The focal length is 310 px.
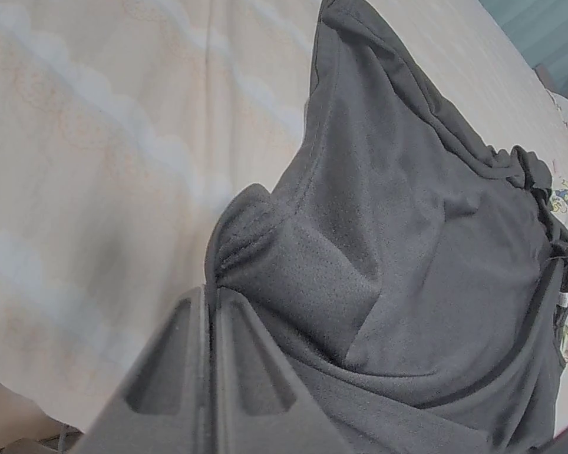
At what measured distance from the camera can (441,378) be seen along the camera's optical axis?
18.9cm

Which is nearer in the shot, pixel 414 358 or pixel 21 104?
pixel 21 104

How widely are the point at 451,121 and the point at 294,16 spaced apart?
0.551ft

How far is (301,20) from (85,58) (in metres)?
0.169

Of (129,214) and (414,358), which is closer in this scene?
(129,214)

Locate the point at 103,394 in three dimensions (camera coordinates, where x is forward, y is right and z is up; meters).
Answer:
(0.100, -0.062, -0.067)

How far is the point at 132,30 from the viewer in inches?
4.81

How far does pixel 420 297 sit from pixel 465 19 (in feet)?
2.297

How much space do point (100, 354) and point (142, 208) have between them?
0.059 m

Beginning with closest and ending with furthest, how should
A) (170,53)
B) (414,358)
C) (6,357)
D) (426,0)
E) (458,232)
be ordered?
(6,357) < (170,53) < (414,358) < (458,232) < (426,0)

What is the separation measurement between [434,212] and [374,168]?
0.202ft

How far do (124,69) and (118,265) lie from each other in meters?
0.091

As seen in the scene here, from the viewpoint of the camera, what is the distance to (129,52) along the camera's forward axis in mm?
120

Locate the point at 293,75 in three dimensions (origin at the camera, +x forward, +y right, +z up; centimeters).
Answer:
(18.3, 0.9, 9.6)

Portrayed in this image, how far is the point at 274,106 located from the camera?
16.7cm

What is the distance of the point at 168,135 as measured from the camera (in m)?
0.126

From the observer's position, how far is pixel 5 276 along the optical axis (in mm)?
83

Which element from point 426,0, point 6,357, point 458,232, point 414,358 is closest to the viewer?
point 6,357

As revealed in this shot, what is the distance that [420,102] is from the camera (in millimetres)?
243

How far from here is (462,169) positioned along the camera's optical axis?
0.272 m

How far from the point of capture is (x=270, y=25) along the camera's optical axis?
18.3 centimetres

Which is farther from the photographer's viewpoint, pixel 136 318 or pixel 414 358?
pixel 414 358

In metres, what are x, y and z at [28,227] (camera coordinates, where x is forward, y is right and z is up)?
(0.088, -0.091, -0.006)
